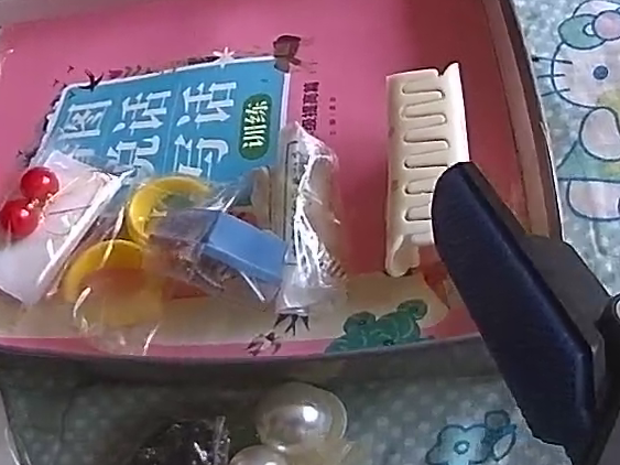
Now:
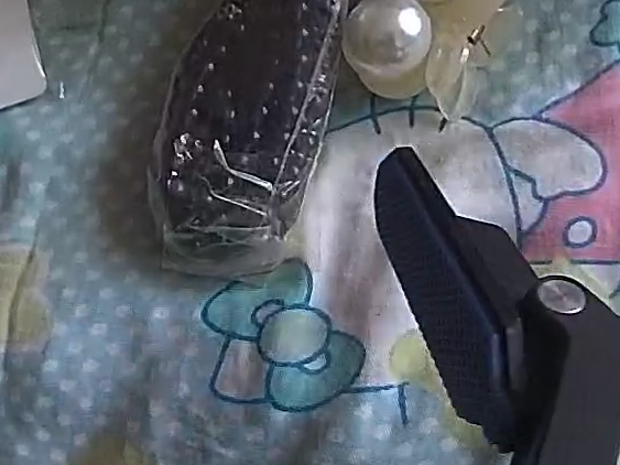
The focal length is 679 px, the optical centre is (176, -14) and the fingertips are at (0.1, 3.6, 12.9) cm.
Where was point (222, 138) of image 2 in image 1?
out of view
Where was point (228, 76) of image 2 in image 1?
out of view
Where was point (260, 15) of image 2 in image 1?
[166, 460]
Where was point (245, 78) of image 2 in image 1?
out of view
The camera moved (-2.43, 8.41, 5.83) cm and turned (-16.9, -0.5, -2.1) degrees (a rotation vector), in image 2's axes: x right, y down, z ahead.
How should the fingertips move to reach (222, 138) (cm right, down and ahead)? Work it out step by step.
Match in image 1: out of view, so can't triangulate
Depth ≈ 14.0 cm
Right of the camera = (x − centre x) × depth ÷ focal length = (222 − 176) × 14.0 ÷ 679 = 0.9 cm
Down from the camera = (y − centre y) × depth ÷ focal length = (138 − (-14)) × 14.0 ÷ 679 = 3.1 cm
From the fingertips = (right, down, depth) − fingertips = (0.9, 3.1, 14.0) − (0.1, 3.6, 12.9) = (0.8, -0.5, 1.1) cm
Between the fingers? maybe
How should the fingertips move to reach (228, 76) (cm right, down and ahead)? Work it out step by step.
Match in image 1: out of view, so can't triangulate
Depth ≈ 14.6 cm
Right of the camera = (x − centre x) × depth ÷ focal length = (228 − 176) × 14.6 ÷ 679 = 1.1 cm
Down from the camera = (y − centre y) × depth ÷ focal length = (76 − (-14)) × 14.6 ÷ 679 = 1.9 cm
From the fingertips = (right, down, depth) − fingertips = (1.1, 1.9, 14.6) − (0.1, 3.6, 12.9) = (1.0, -1.7, 1.7) cm
Between the fingers? no
